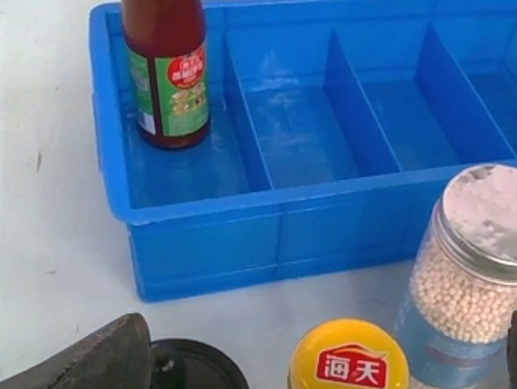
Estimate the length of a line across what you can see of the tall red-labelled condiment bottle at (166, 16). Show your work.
Actual size ≈ 4.8 cm
Opposite edges: (122, 18), (202, 15)
Size in the image = √((202 − 122)² + (18 − 15)²) = 80 px
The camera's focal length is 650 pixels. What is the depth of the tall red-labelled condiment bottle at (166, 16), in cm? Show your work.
Depth = focal length × actual size ÷ size in the image = 650 × 4.8 ÷ 80 = 39.0 cm
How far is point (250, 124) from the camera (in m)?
0.43
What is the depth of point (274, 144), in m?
0.49
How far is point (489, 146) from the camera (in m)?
0.46
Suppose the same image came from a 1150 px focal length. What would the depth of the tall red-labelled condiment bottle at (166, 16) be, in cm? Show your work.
Depth = focal length × actual size ÷ size in the image = 1150 × 4.8 ÷ 80 = 69.0 cm
